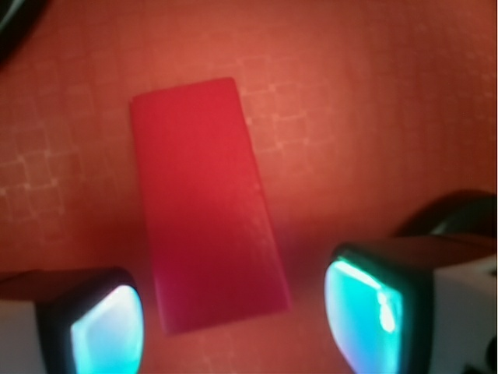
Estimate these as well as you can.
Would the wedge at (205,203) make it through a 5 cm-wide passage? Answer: Yes.
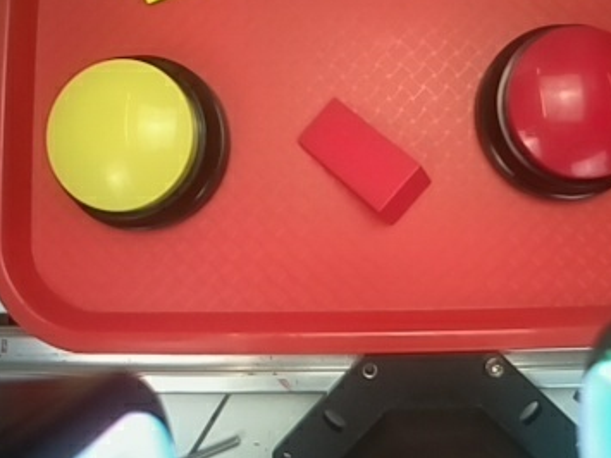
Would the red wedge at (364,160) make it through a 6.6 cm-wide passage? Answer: Yes.
